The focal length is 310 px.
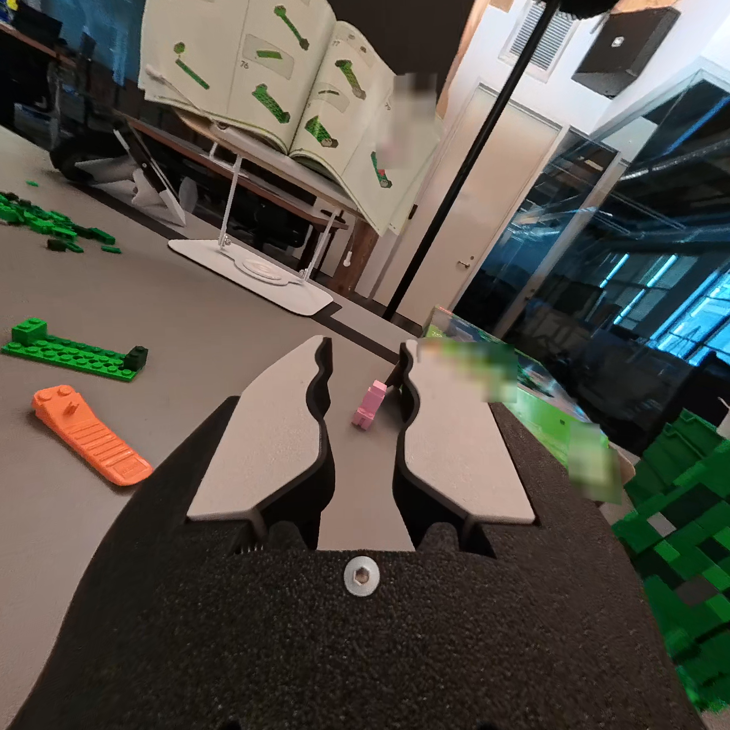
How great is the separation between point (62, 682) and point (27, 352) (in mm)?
218

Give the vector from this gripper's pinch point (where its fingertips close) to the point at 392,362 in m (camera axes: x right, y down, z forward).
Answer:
(0.039, 0.006, 0.295)

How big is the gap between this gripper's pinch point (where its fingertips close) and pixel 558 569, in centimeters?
10.6

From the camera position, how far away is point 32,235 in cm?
29.4

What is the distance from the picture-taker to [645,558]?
0.532 ft

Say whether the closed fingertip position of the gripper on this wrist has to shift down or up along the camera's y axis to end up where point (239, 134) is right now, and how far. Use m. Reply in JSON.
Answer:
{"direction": "up", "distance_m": 0.271}

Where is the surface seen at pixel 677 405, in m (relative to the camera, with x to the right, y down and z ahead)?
(1.265, 0.164, 1.240)

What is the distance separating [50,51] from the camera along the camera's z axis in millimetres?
2104

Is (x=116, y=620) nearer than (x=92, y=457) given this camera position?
Yes

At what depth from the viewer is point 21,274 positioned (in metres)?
0.242

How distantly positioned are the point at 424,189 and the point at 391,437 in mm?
3738

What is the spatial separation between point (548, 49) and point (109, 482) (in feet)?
14.059

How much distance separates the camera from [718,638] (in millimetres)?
134

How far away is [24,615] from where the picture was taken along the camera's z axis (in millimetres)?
102

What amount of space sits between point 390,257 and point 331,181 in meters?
3.491

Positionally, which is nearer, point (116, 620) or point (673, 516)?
point (116, 620)

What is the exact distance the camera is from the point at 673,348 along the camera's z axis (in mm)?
3596

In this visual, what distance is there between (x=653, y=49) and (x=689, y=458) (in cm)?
378.5

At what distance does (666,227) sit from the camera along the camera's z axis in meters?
3.791

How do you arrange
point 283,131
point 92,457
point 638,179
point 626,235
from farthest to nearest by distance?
point 626,235
point 638,179
point 283,131
point 92,457

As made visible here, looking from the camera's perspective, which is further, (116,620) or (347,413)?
(347,413)

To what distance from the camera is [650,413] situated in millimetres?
2849

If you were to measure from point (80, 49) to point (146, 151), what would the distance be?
11.393 ft

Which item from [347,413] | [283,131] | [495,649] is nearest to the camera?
[495,649]

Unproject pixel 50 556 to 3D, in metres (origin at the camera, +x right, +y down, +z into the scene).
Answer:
(-0.120, 0.073, 0.117)

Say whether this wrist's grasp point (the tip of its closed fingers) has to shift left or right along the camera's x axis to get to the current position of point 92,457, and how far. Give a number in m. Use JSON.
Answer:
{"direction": "left", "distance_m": 0.131}

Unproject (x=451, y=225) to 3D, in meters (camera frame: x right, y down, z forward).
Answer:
(0.987, -1.584, 3.480)
